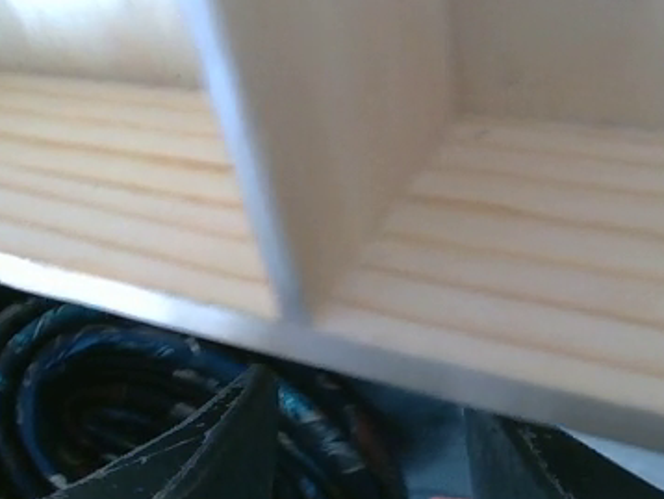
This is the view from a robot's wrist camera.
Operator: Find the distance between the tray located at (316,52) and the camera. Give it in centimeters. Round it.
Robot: 7
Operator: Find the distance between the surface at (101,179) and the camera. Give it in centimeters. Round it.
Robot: 11
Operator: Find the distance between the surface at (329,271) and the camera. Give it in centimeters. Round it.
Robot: 8
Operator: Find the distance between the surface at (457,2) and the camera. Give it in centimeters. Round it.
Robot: 10
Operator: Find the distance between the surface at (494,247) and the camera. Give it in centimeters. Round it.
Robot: 8
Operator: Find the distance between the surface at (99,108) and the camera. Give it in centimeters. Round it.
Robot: 13
